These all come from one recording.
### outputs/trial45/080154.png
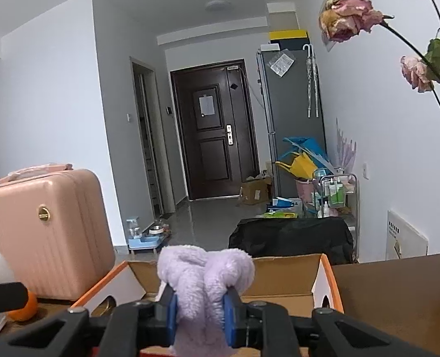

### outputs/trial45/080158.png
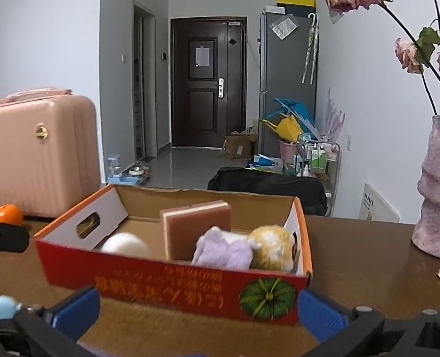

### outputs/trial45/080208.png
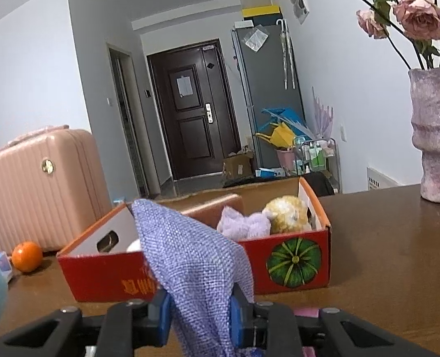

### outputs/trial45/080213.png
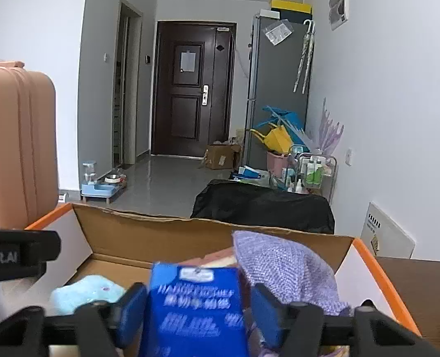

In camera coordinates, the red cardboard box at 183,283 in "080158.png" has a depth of 299 millimetres.
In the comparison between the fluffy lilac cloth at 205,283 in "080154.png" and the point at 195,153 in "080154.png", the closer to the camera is the fluffy lilac cloth at 205,283 in "080154.png".
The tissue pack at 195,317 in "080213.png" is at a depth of 114 millimetres.
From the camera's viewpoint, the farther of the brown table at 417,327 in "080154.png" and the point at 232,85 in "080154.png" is the point at 232,85 in "080154.png".
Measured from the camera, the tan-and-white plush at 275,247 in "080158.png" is 313 millimetres away.
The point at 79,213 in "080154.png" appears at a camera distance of 488 millimetres.
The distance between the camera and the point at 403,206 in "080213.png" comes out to 984 millimetres.
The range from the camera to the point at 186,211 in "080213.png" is 2608 millimetres.
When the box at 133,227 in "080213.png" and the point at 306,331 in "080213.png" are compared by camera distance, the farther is the box at 133,227 in "080213.png".
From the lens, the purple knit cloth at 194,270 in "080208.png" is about 115 millimetres away.
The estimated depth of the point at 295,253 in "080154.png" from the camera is 1150 millimetres.
